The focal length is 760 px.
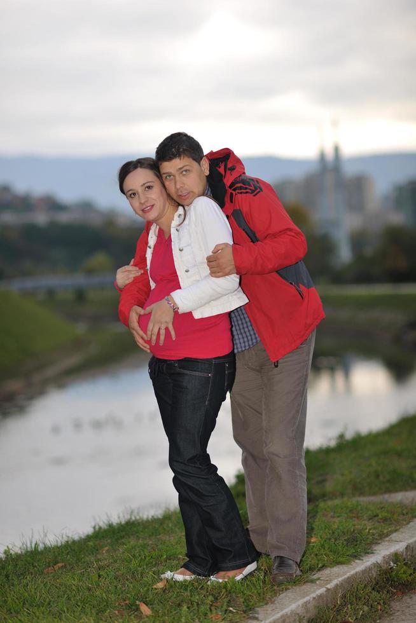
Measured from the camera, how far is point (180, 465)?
3.81 m

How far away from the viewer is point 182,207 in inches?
154

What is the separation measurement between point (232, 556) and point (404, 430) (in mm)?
7729

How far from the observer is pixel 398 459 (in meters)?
8.07

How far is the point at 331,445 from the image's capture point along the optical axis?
1074 cm

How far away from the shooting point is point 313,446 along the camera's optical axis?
11.4 metres

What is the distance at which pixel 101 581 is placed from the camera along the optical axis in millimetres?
3990

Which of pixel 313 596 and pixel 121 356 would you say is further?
pixel 121 356

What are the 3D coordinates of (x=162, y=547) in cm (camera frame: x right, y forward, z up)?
(-28, 474, -147)

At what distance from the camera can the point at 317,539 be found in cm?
439

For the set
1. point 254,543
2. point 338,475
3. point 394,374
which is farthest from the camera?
point 394,374

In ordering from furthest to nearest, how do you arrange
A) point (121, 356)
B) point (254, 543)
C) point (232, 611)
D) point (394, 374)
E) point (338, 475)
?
point (121, 356)
point (394, 374)
point (338, 475)
point (254, 543)
point (232, 611)

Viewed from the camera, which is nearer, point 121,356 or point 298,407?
point 298,407

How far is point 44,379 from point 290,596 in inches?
1179

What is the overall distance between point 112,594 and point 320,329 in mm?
50979

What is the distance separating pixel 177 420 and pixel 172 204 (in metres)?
1.12

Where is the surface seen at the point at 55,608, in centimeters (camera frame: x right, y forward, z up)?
(-73, 365, -143)

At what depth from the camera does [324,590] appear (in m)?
3.67

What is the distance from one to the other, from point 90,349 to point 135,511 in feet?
112

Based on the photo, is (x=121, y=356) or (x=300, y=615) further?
(x=121, y=356)

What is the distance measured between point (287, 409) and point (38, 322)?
44.9 meters

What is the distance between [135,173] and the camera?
393 cm

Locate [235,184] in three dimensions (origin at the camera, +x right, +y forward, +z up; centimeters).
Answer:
(14, 381, 64)
